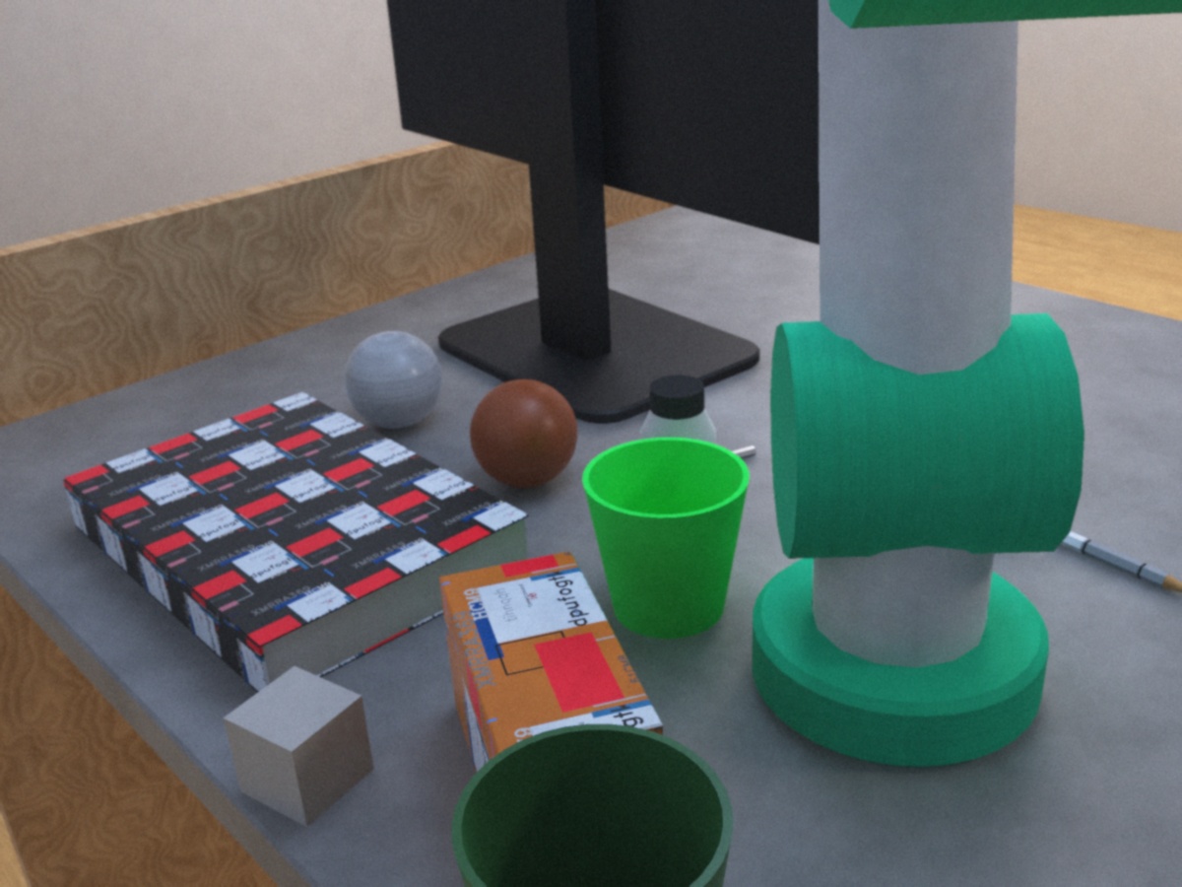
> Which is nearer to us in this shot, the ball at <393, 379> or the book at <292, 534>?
the book
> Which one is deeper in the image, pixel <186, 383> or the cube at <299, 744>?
pixel <186, 383>
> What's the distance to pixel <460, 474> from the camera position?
779 mm
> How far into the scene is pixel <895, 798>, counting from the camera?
506 mm
